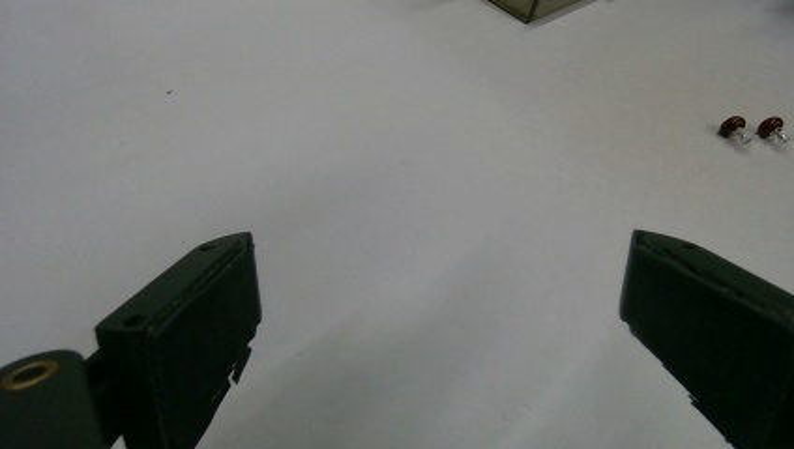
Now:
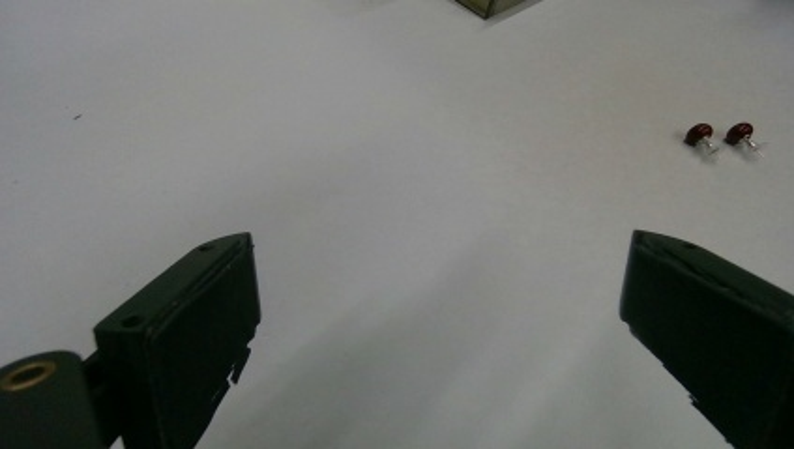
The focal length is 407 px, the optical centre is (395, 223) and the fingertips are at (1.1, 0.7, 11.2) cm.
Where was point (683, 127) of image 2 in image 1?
[717, 119]
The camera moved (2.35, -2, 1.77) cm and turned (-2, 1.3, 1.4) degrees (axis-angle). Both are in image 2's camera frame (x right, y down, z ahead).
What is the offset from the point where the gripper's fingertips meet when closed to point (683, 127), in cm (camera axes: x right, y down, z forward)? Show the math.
In image 1: (717, 119)
Lens distortion: small
Corrected for the turn = (717, 119) rotated by (2, -1.3, -1.4) degrees = (703, 98)
Shift in y = 98 - 127 = -29 px
Pixels from centre = 98 - 223 = -125 px
Depth = (focal length * move down - pixels from centre * move ahead) / shift = (407 * (-2) - (-125) * 1.77) / (-29) = (-814 - (-221.25)) / (-29) = -592.75 / (-29) = 20.4 cm
Right of the camera: about 14.6 cm
Down from the camera: about -4.9 cm
From the fingertips = (right, down, depth) - fingertips = (14.6, -4.9, 20.4) - (1.1, 0.7, 11.2) = (13.5, -5.6, 9.2) cm
Between the fingers? no
